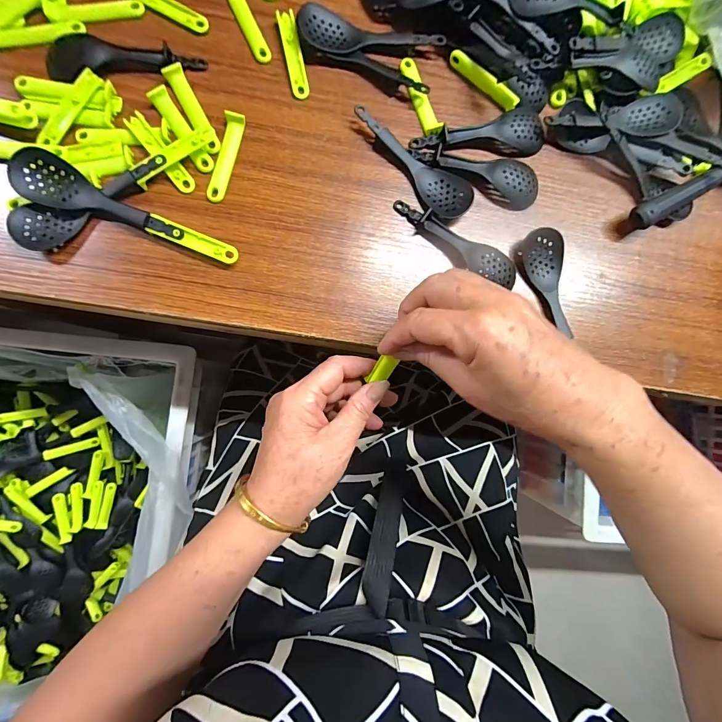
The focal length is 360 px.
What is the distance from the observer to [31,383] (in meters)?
0.600

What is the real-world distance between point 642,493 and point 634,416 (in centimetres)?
4.7

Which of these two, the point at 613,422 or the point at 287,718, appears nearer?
the point at 287,718

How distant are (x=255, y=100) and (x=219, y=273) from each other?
0.162 m

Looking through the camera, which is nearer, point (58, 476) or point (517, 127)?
point (517, 127)

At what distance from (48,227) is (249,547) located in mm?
302

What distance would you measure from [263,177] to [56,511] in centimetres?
63.2

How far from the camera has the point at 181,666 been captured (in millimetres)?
239

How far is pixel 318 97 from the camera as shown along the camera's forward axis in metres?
0.326

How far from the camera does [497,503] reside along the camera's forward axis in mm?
476

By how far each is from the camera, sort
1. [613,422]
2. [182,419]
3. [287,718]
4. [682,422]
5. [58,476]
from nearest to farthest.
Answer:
[287,718]
[613,422]
[182,419]
[58,476]
[682,422]

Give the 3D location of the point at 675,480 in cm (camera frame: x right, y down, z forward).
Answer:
(18.2, 6.9, 20.8)

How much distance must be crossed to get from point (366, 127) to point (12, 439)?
0.726 meters

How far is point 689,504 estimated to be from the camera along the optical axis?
211 millimetres

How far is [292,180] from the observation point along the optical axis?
0.319 meters

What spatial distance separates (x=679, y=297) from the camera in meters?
0.344

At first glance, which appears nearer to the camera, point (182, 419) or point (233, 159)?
point (233, 159)

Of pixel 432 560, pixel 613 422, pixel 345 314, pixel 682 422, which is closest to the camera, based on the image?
pixel 613 422

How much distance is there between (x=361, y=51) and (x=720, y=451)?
1154 mm

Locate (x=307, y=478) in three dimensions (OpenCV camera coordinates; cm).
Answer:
(-3.7, 8.1, 24.7)

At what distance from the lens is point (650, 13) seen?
0.330 meters

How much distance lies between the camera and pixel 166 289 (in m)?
0.303

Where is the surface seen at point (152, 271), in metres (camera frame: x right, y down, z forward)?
(-0.176, -0.076, 0.304)
